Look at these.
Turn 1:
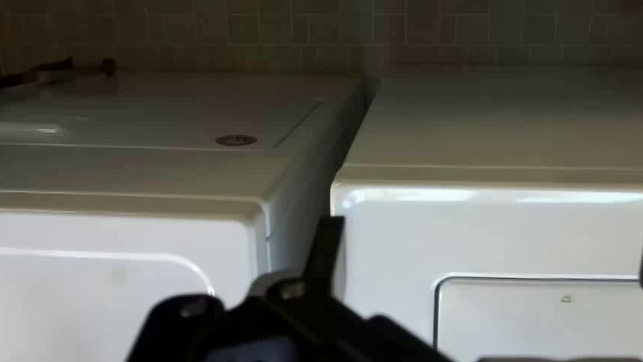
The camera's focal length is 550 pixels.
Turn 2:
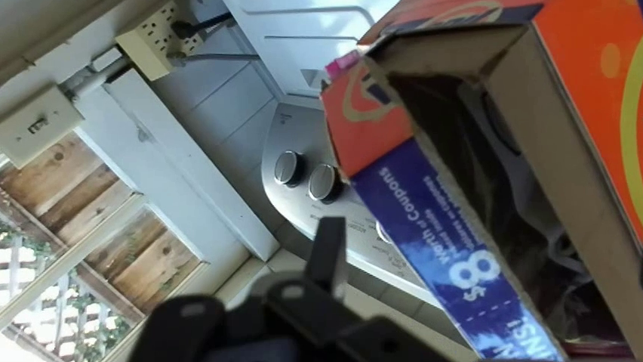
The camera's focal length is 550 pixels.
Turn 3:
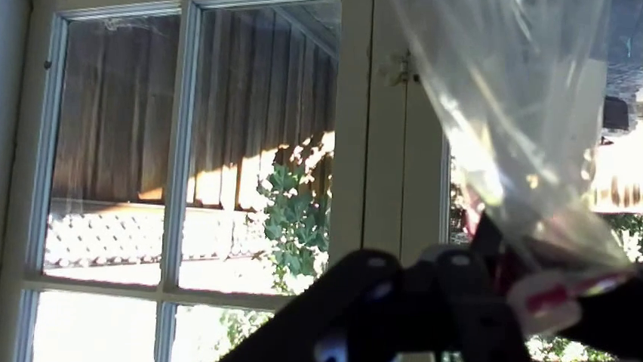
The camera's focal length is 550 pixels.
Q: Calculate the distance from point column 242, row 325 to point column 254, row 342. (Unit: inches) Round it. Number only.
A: 28
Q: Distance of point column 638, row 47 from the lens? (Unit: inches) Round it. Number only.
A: 23
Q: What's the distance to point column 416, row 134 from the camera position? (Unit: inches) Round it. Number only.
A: 27
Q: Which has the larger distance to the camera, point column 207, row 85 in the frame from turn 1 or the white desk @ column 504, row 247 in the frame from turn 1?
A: point column 207, row 85 in the frame from turn 1
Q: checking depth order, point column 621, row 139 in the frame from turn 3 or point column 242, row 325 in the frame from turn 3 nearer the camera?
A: point column 621, row 139 in the frame from turn 3
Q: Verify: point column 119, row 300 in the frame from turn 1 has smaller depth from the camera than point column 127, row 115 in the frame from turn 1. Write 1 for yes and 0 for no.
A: 1
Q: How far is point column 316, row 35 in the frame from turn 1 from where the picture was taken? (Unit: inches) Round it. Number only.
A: 37
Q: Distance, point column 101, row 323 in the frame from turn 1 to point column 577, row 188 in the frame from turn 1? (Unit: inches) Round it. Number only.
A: 14
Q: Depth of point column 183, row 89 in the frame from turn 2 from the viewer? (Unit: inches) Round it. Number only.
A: 40
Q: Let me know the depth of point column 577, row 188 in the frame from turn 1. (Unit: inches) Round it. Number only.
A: 14
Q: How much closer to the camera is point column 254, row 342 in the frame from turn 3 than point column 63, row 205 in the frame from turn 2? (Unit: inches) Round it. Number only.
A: 92
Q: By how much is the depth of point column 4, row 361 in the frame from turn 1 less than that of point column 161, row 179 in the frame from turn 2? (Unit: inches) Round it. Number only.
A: 22
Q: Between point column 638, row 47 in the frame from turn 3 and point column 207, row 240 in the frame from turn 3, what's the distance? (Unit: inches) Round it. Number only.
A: 24
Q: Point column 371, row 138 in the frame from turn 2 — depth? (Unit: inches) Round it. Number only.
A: 8
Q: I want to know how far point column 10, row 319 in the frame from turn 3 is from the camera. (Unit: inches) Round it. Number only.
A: 36
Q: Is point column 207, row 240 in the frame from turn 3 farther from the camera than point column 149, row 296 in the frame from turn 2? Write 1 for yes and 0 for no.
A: 0
